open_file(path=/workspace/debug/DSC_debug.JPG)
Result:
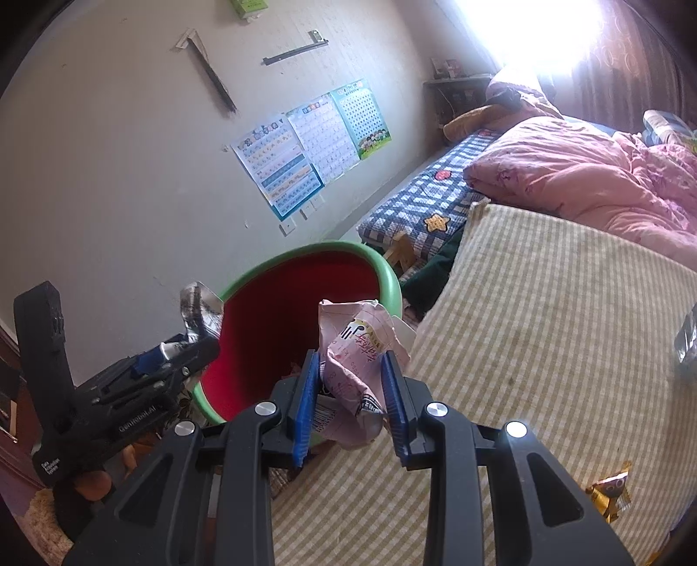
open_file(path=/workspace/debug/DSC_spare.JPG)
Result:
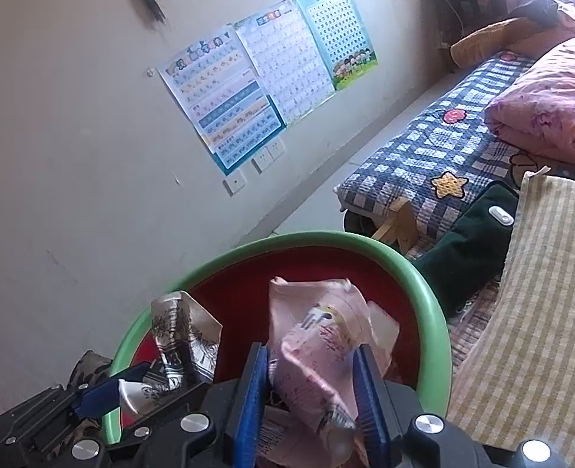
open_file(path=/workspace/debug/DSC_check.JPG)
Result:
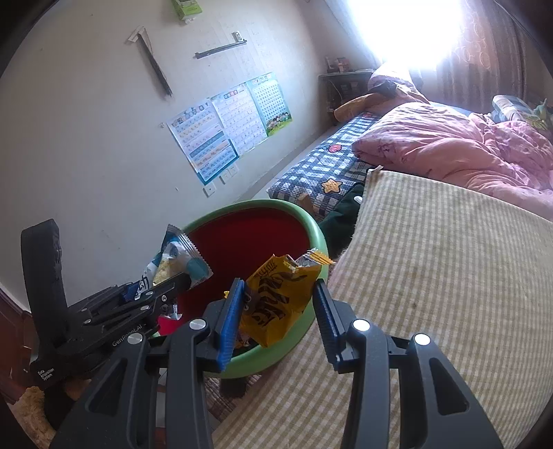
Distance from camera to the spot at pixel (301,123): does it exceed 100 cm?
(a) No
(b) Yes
b
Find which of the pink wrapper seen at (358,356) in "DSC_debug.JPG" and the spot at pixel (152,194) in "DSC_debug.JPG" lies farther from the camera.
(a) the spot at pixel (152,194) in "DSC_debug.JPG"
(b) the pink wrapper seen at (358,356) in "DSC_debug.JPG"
a
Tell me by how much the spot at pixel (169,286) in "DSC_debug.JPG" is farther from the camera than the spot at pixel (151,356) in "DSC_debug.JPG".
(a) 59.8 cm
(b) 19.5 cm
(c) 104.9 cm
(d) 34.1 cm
c
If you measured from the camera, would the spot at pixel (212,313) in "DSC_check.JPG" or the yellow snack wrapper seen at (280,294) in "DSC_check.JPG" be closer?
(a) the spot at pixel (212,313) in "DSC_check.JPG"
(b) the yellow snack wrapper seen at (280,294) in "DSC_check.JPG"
a
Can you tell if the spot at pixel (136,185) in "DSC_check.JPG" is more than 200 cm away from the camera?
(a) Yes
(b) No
b
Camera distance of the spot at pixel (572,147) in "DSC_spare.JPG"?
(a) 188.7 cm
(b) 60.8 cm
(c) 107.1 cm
b
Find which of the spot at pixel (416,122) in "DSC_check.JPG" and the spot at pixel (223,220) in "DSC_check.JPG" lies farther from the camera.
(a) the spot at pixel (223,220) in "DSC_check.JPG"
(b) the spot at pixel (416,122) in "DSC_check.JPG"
b
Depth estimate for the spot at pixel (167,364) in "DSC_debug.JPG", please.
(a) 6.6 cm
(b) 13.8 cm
b
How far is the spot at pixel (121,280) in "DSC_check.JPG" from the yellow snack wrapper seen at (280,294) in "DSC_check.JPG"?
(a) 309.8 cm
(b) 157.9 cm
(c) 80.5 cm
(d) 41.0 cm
b
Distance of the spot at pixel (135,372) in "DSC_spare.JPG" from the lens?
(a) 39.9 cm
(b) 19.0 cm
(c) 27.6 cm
b
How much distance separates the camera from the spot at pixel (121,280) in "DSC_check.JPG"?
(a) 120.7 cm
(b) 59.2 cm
a
